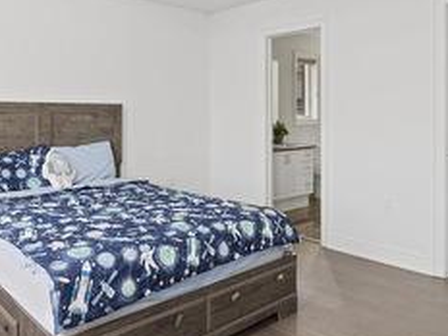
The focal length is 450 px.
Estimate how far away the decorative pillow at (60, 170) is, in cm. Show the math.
Endpoints: (55, 148), (55, 188)
Physical size ≈ 31.1 cm
Apparent size = 188 - 148 = 40 px
Distance from the camera = focal length × physical size / apparent size = 450 × 31.1 / 40 = 349.9 cm
